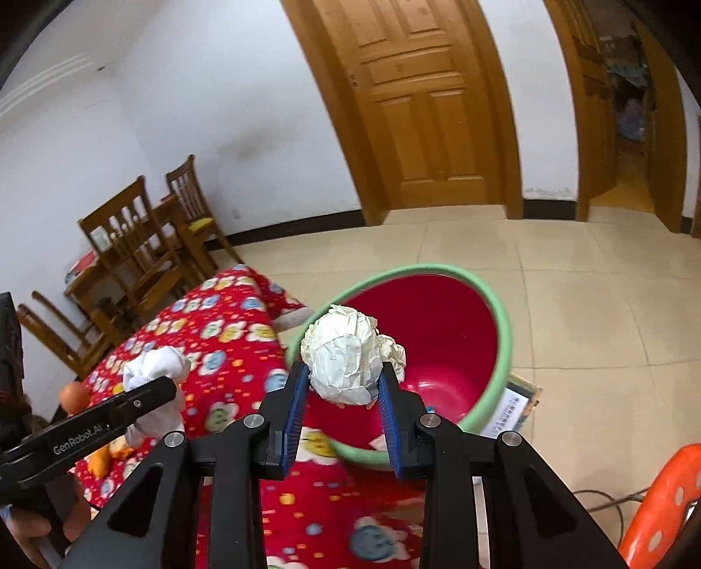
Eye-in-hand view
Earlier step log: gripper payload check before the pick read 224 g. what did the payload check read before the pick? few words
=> 224 g
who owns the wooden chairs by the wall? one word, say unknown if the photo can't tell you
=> unknown
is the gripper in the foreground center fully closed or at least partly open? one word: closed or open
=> open
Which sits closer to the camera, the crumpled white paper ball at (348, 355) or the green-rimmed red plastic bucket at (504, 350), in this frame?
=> crumpled white paper ball
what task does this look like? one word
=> cleanup
